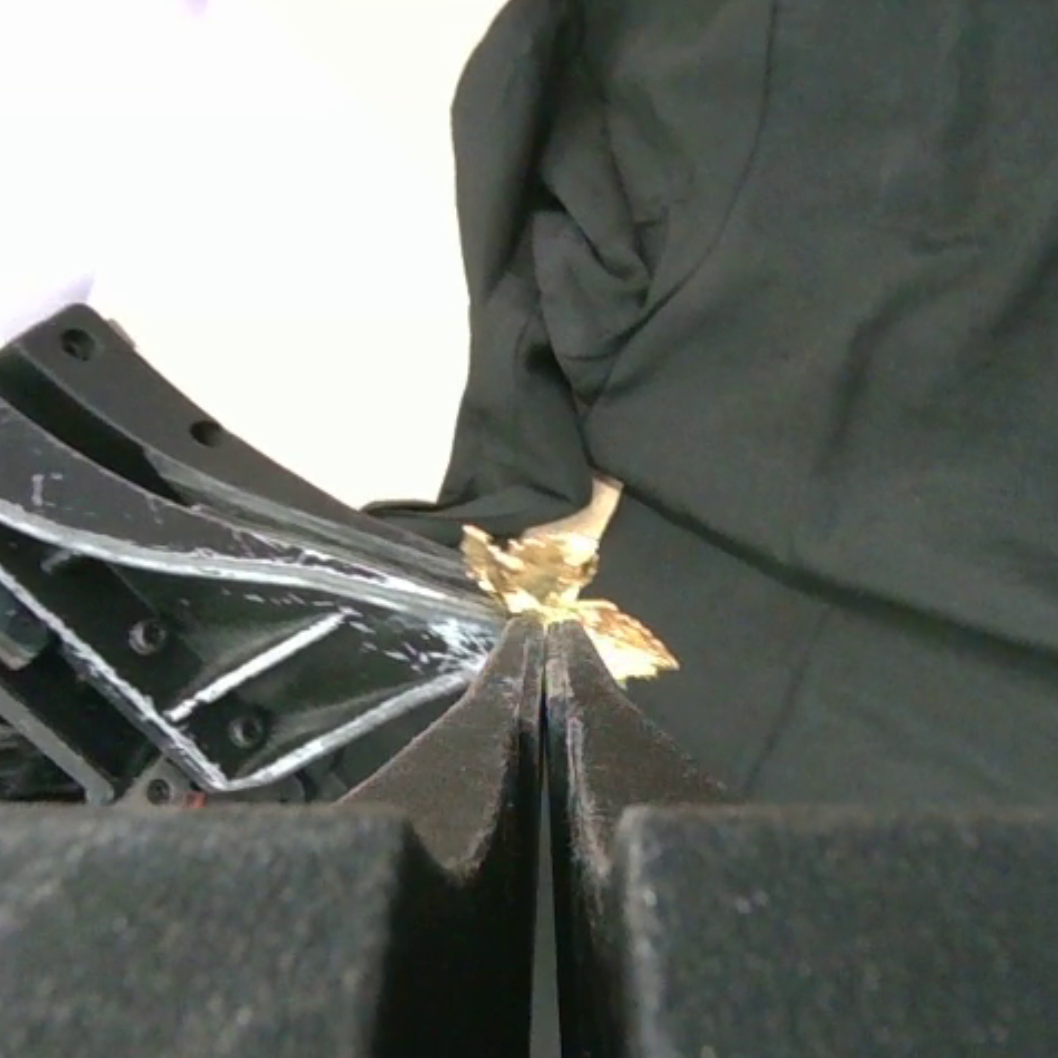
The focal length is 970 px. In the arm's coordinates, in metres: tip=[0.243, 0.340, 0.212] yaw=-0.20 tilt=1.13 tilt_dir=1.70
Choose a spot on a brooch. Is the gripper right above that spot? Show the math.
Brooch: pixel (555, 578)
Spot straight below the gripper: (897, 653)
Error right in the image ≈ -0.011 m
Error up in the image ≈ 0.012 m
Image right, in the arm's axes = (cos(yaw), sin(yaw)) = (cos(-0.20), sin(-0.20)) = (0.980, -0.199)
Image up, in the arm's axes = (-sin(yaw), cos(yaw)) = (0.199, 0.980)
Move = error right × image right + error up × image up = -0.011 × (0.980, -0.199) + 0.012 × (0.199, 0.980) = (-0.008, 0.014) m
Goal = tip + move = (0.243, 0.340) + (-0.008, 0.014) = (0.235, 0.354) m
Length of the move = √((-0.008)² + 0.014²) = 0.016 m
Lined up (within 0.02 m)? 0.016 < 0.02, so yes
